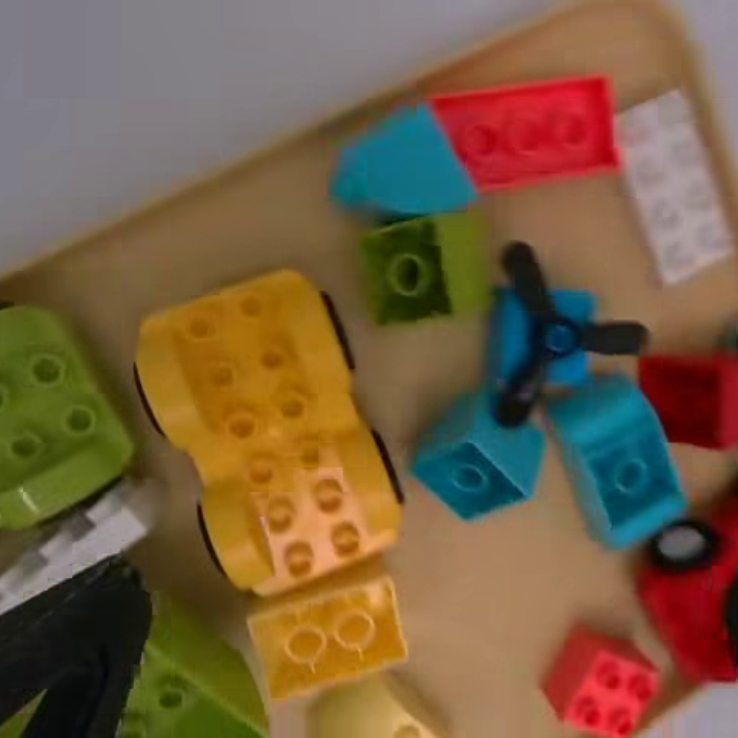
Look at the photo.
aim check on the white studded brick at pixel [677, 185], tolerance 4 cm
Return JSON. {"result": false}
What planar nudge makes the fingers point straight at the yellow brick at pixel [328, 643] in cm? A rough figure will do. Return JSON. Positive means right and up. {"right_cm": -3, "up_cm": -10}
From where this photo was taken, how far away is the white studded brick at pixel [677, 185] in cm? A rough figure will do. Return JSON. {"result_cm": 22}
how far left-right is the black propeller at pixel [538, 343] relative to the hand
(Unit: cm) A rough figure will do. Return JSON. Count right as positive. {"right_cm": 4}
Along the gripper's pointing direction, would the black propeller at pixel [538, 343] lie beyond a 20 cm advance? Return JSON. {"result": false}
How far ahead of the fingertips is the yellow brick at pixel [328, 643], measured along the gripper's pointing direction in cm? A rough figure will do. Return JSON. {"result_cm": 7}
